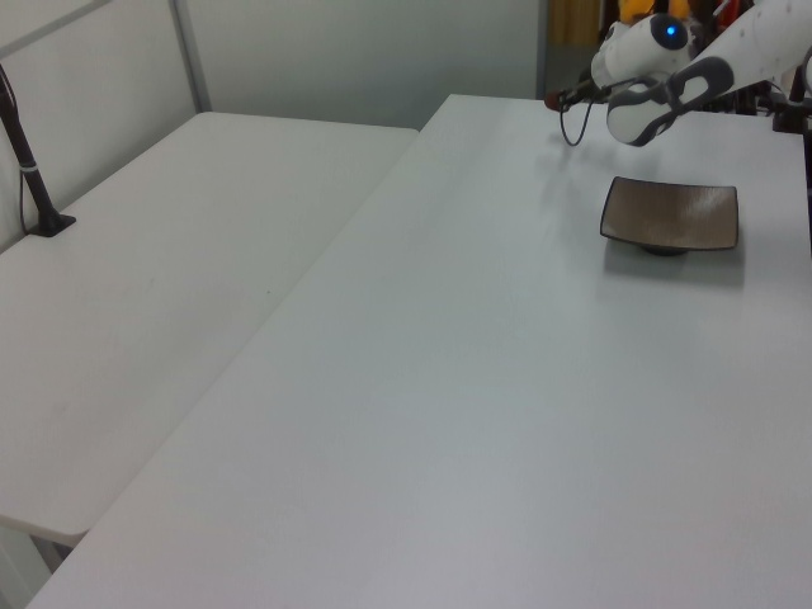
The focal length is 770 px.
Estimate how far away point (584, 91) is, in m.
1.500
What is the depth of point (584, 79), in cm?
148.5
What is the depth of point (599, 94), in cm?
148.3
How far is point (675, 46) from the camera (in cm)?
129.3
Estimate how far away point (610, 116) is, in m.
1.347
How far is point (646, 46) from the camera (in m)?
1.304
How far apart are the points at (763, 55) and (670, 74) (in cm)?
22.2
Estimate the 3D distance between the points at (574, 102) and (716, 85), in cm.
41.7
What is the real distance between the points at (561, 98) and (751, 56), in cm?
44.5
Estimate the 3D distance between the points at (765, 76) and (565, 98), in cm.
43.8
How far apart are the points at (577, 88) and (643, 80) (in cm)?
18.6
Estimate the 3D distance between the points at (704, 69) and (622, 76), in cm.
23.6
